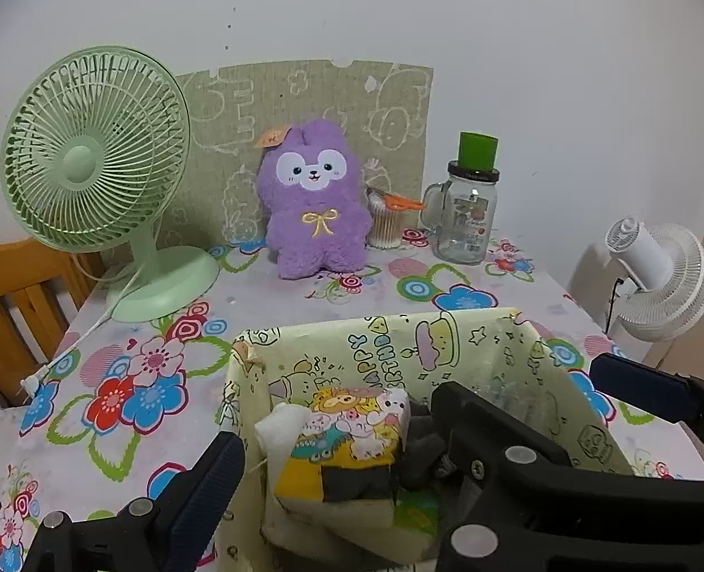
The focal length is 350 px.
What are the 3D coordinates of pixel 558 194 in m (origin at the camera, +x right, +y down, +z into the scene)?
(0.418, -0.205, 0.610)

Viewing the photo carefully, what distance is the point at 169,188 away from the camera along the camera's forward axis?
313mm

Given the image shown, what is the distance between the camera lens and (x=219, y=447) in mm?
95

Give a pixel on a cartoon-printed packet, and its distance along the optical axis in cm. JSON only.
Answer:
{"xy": [350, 443], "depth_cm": 14.3}

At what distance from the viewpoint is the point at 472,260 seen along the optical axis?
48.0 cm

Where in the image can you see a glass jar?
(468,218)

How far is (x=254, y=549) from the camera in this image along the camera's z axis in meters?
0.112

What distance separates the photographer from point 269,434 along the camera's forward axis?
0.556ft

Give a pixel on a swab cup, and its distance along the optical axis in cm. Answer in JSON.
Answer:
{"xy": [386, 223], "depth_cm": 50.0}

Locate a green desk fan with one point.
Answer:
(96, 150)

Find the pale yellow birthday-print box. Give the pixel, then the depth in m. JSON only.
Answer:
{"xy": [366, 330], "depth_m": 0.213}

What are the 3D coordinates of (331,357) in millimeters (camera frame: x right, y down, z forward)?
(-13, 45, 215)

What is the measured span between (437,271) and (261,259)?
0.251m

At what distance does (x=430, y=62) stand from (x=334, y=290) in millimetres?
383

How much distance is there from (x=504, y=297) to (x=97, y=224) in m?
0.478

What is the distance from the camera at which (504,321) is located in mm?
229

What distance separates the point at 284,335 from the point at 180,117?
0.791 ft

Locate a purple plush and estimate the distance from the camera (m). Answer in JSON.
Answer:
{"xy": [316, 201], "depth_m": 0.420}

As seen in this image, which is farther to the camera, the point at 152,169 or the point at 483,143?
the point at 483,143

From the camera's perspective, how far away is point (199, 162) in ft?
1.535

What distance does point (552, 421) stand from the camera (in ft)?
0.567

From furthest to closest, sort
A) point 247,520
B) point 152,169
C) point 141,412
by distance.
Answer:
1. point 152,169
2. point 141,412
3. point 247,520

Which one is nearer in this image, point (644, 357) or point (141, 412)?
point (141, 412)
